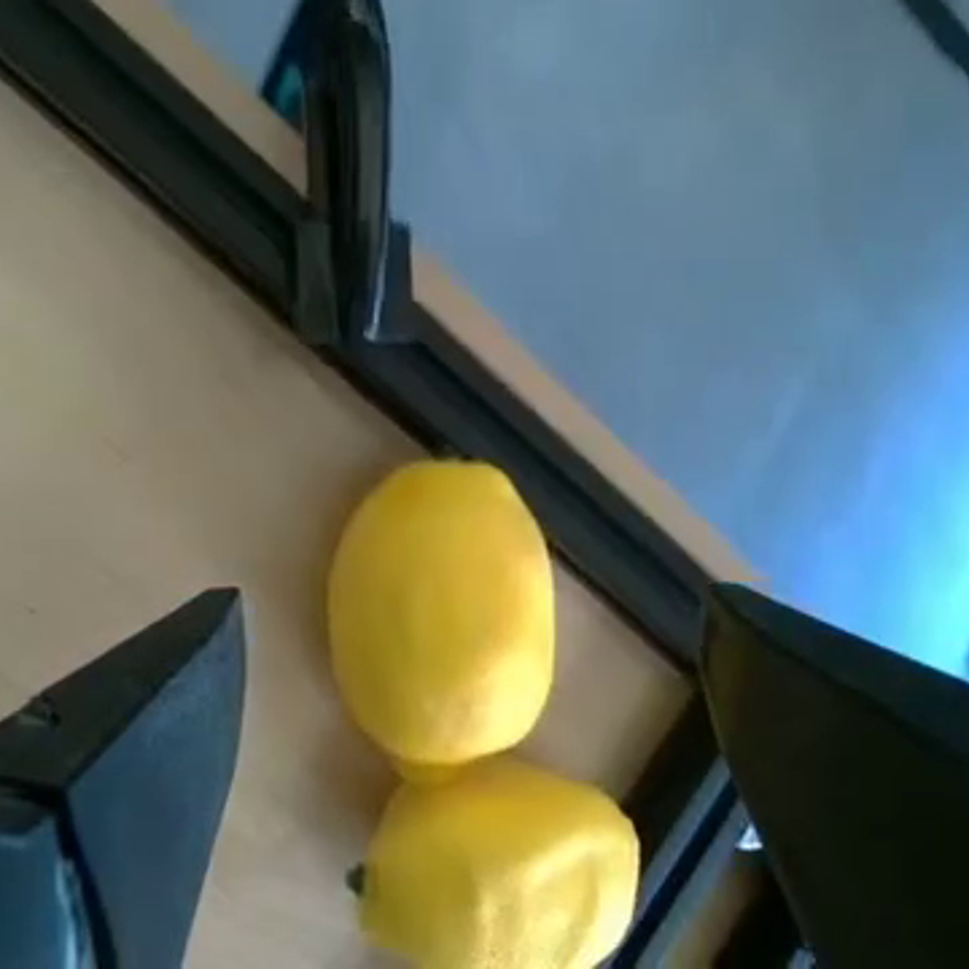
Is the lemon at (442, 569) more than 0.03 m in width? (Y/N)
Y
